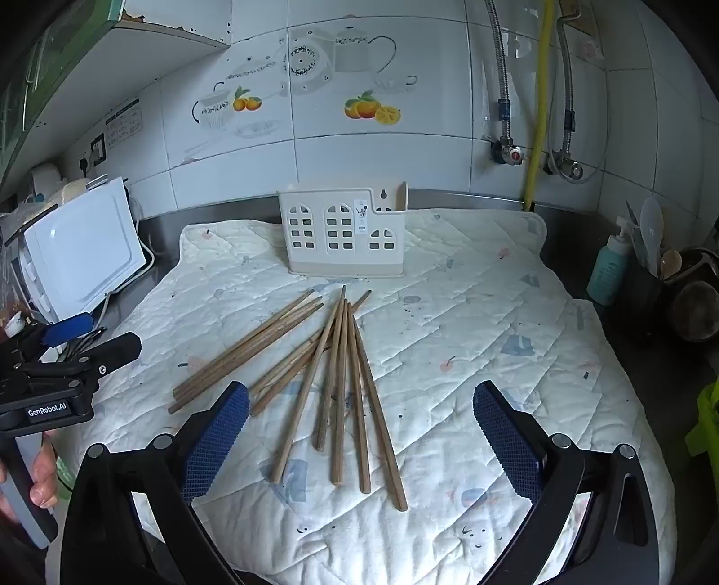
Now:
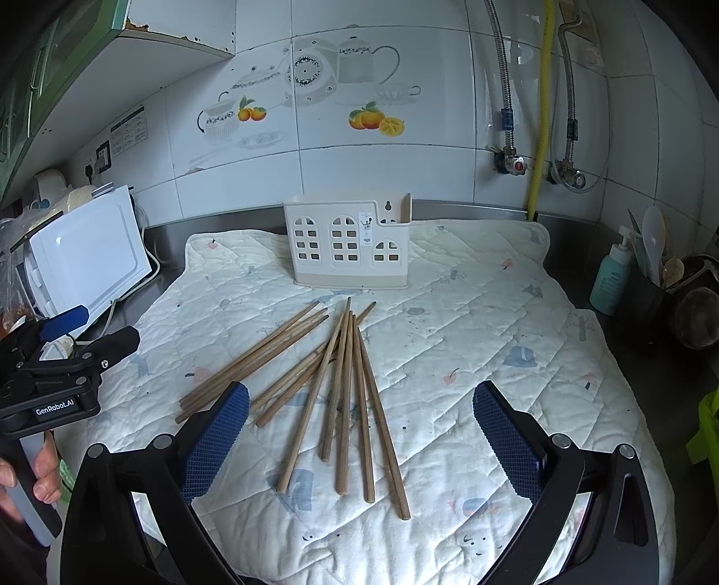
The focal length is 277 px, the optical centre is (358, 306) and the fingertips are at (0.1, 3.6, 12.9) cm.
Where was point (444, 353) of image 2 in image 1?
[440, 340]
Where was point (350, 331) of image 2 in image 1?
[345, 319]
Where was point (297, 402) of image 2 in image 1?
[291, 390]
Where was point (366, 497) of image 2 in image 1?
[362, 488]
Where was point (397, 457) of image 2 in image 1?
[393, 446]
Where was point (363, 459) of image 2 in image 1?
[359, 448]
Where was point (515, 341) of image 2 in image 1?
[513, 330]
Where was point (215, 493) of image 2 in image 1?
[212, 490]
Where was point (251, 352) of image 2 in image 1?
[245, 340]
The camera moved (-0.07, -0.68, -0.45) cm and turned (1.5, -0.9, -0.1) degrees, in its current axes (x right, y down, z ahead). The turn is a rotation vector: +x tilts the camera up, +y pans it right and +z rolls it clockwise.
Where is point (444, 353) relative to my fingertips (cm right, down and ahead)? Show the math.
In image 1: (440, 340)
Lens distortion: small
With the camera's turn undone = (440, 340) rotated by (-1.5, 0.9, 0.1) degrees = (445, 348)
Shift in y = 348 − 353 = -5 px, too small to triangulate
Depth by eye ≈ 30.8 cm
Right of the camera ≈ 9.9 cm
Down from the camera ≈ 5.4 cm
From the fingertips = (right, down, depth) − fingertips = (9.9, 5.4, 30.8) − (0.1, 3.6, 12.9) = (9.8, 1.8, 17.9) cm
Between the fingers? no
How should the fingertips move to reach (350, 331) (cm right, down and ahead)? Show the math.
In image 1: (345, 319)
Lens distortion: small
With the camera's turn undone = (345, 319) rotated by (-1.5, 0.9, 0.1) degrees = (349, 326)
Shift in y = 326 − 331 = -5 px, too small to triangulate
Depth by eye ≈ 33.8 cm
Right of the camera = (x − centre x) × depth / focal length = (350 − 358) × 33.8 / 277 = -1.0 cm
Down from the camera = (y − centre y) × depth / focal length = (331 − 306) × 33.8 / 277 = 3.1 cm
From the fingertips = (right, down, depth) − fingertips = (-1.0, 3.1, 33.8) − (0.1, 3.6, 12.9) = (-1.1, -0.5, 20.9) cm
Between the fingers? no
